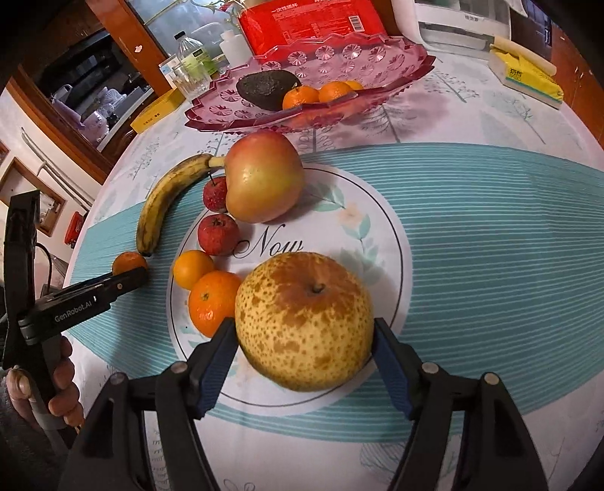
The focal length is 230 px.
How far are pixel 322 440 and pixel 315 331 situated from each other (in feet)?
0.285

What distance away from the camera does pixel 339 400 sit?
115 mm

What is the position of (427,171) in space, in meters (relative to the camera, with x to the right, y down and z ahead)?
(0.101, -0.072, 0.158)

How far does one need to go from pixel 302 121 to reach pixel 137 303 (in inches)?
9.13

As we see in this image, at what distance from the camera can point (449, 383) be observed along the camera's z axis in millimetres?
62

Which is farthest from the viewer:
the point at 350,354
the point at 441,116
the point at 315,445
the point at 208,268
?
the point at 441,116

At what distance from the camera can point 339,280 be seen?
0.330 ft

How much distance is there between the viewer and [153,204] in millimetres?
210

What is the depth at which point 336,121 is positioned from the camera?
0.163m

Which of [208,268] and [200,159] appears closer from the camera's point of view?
[208,268]

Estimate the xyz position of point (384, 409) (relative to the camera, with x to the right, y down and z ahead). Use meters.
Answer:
(0.047, 0.085, 0.105)

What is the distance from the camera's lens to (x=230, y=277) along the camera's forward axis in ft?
0.453

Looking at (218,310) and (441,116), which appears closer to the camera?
(218,310)

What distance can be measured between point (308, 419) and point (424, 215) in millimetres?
154

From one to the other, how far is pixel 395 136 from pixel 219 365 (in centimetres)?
22.3

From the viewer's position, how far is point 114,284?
0.143 m

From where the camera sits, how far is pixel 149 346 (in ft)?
0.556

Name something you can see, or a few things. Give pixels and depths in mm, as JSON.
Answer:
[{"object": "pear", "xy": [304, 321], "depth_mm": 82}, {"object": "plate", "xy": [378, 234], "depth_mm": 150}]
